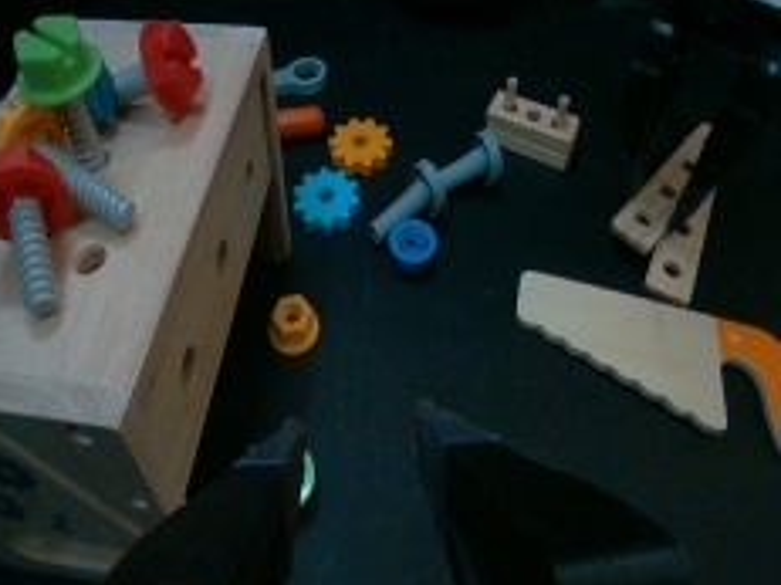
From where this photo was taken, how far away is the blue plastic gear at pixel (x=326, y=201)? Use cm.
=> It's about 40.7 centimeters away.
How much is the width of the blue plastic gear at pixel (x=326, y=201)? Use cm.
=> 4.8 centimeters wide.
